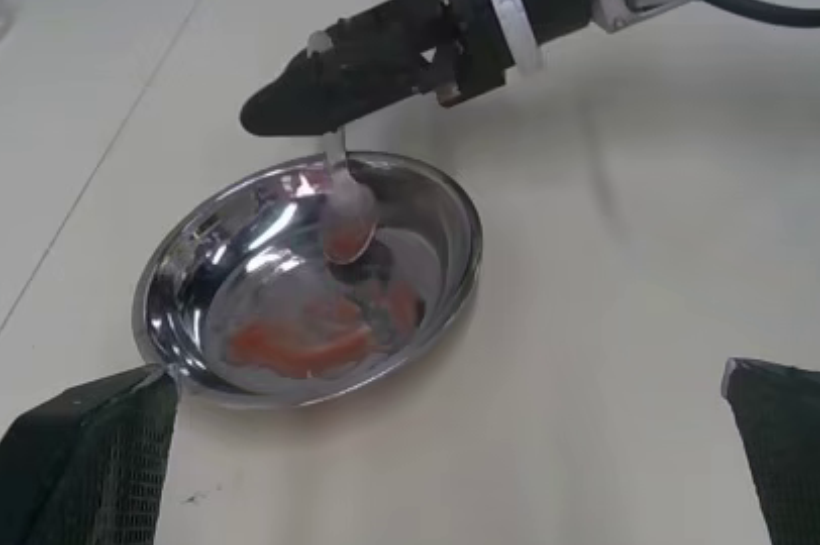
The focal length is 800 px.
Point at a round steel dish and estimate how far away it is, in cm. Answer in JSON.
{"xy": [259, 323], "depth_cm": 32.1}
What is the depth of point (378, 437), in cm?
27.5
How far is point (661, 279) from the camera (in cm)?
29.5
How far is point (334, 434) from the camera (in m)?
0.281
